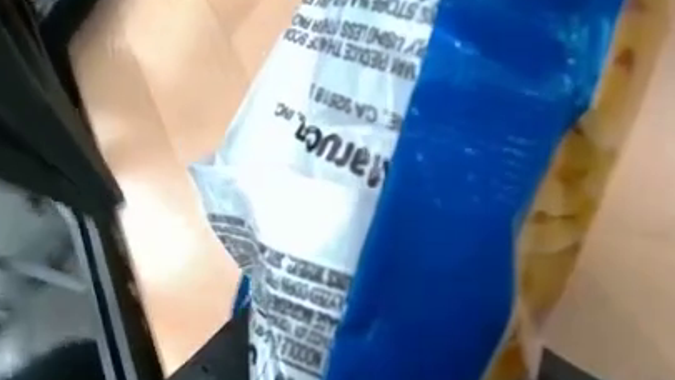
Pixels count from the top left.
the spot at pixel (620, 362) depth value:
116 millimetres
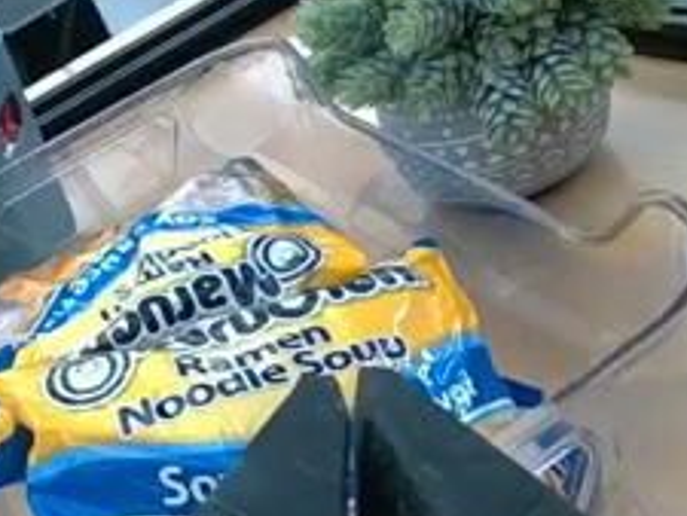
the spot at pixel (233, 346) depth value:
251 millimetres
